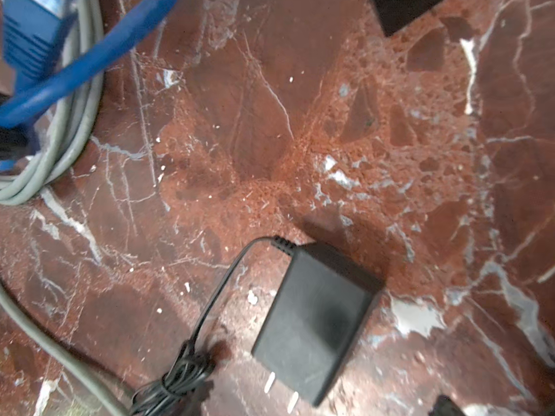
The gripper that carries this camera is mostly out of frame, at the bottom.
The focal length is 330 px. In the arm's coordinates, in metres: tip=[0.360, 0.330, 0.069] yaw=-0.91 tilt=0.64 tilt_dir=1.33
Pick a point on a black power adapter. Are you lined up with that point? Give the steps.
Black power adapter: at (329, 292)
Spot straight below the gripper: (345, 367)
Gap right in the picture ≈ -0.005 m
Gap up in the picture ≈ 0.026 m
Picture right, in the arm's axes = (cos(yaw), sin(yaw)) = (cos(-0.91), sin(-0.91)) = (0.614, -0.790)
Picture up, in the arm's axes = (-sin(yaw), cos(yaw)) = (0.790, 0.614)
Move = gap right × picture right + gap up × picture up = -0.005 × (0.614, -0.790) + 0.026 × (0.790, 0.614) = (0.017, 0.020) m
New position = tip + move = (0.360, 0.330) + (0.017, 0.020) = (0.377, 0.350) m
Length of the move = √(0.017² + 0.020²) = 0.026 m
Lined up (within 0.02 m)? 0.026 ≥ 0.02, so no
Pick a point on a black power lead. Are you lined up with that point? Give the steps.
Black power lead: at (155, 399)
Spot straight below the gripper: (345, 367)
Gap right in the picture ≈ -0.108 m
Gap up in the picture ≈ -0.036 m
Picture right, in the arm's axes = (cos(yaw), sin(yaw)) = (cos(-0.91), sin(-0.91)) = (0.614, -0.790)
Picture up, in the arm's axes = (-sin(yaw), cos(yaw)) = (0.790, 0.614)
Move = gap right × picture right + gap up × picture up = -0.108 × (0.614, -0.790) + (-0.036) × (0.790, 0.614) = (-0.095, 0.063) m
New position = tip + move = (0.360, 0.330) + (-0.095, 0.063) = (0.265, 0.393) m
Length of the move = √((-0.095)² + 0.063²) = 0.114 m
Lined up (within 0.02 m)? 0.114 ≥ 0.02, so no
